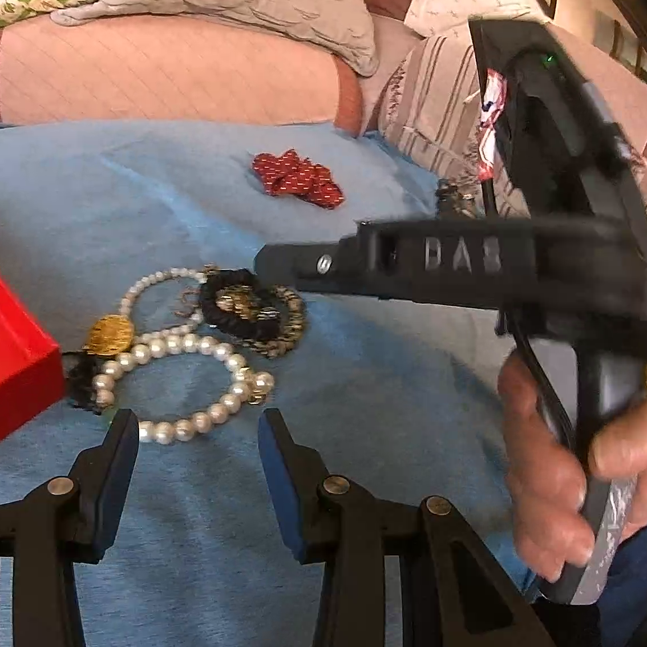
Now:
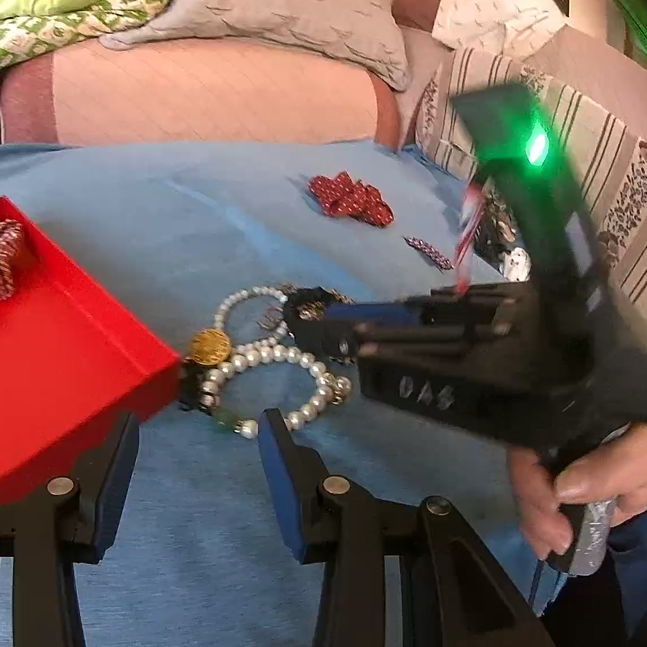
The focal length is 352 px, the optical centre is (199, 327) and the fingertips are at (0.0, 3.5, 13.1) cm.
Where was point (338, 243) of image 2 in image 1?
[276, 224]
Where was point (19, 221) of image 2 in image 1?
out of view
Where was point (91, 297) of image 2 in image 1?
out of view
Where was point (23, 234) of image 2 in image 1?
out of view
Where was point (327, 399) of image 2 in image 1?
[242, 399]
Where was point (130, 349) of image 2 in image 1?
[22, 336]
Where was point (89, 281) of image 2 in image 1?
out of view
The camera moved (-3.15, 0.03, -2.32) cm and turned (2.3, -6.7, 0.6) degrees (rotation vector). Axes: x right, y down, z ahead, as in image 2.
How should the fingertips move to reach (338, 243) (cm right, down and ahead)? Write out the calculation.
Match in image 1: (276, 224)
Lens distortion: too large to triangulate
Estimated depth ≈ 31.2 cm
Right of the camera ≈ 13.3 cm
Down from the camera ≈ -8.0 cm
Offset = (right, down, depth) − fingertips = (13.3, -8.0, 31.2) − (0.0, 3.5, 13.1) = (13.3, -11.5, 18.1) cm
Is that point where the fingertips would close? no
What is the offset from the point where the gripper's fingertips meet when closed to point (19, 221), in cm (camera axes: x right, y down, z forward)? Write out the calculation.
Match in image 1: out of view, so can't triangulate
Estimated depth ≈ 24.7 cm
Right of the camera ≈ -14.5 cm
Down from the camera ≈ -8.5 cm
Offset = (right, down, depth) − fingertips = (-14.5, -8.5, 24.7) − (0.0, 3.5, 13.1) = (-14.5, -12.0, 11.6) cm
Is that point where the fingertips would close? no
